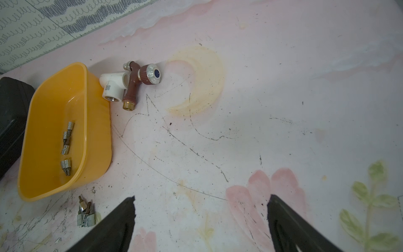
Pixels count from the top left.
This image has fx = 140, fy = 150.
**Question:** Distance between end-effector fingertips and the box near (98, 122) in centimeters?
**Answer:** 27.1 cm.

